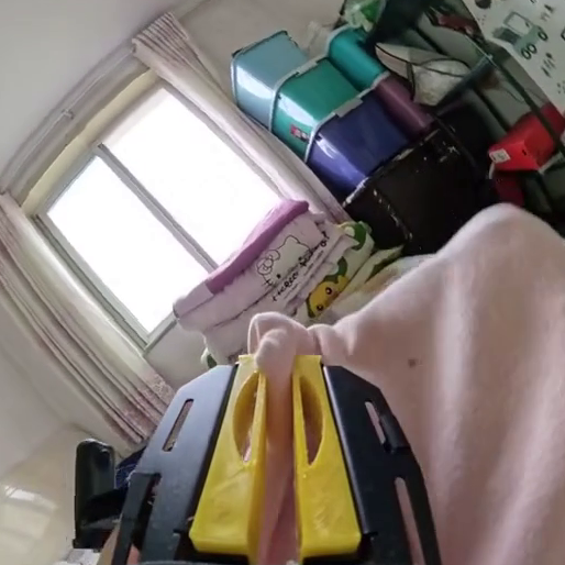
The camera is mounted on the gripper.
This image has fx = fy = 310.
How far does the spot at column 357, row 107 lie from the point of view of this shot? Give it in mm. Roughly 2071 millimetres from the viewpoint.
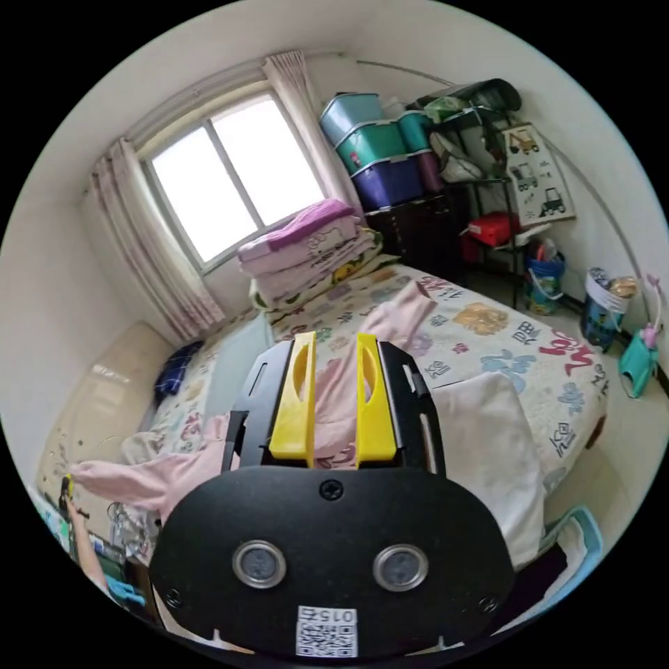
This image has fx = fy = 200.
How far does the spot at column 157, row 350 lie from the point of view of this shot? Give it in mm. Roughly 2234 millimetres from the viewpoint.
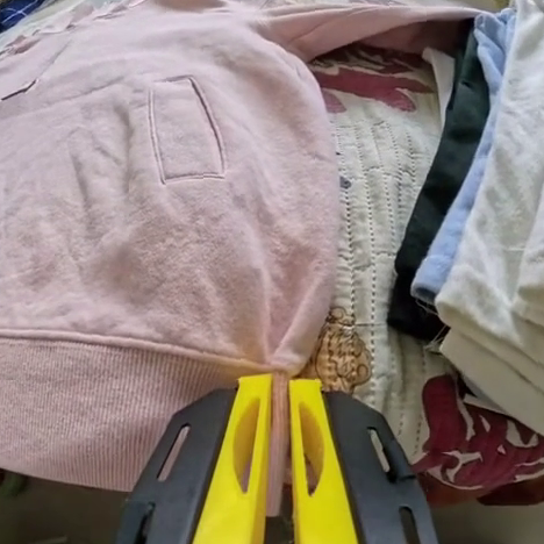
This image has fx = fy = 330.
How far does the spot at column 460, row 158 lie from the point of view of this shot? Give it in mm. Roughly 297 millimetres from the viewpoint.
